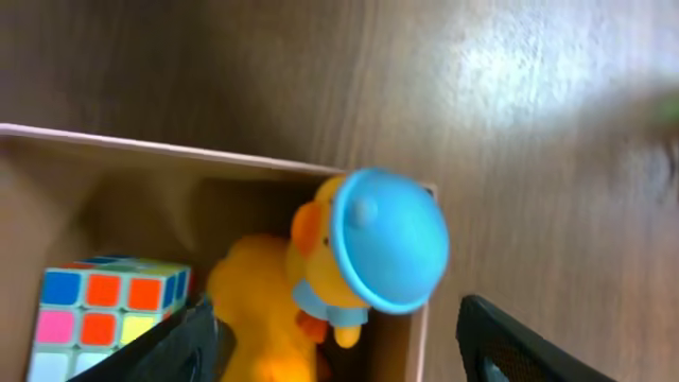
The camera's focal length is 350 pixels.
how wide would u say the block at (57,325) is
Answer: 0.019 m
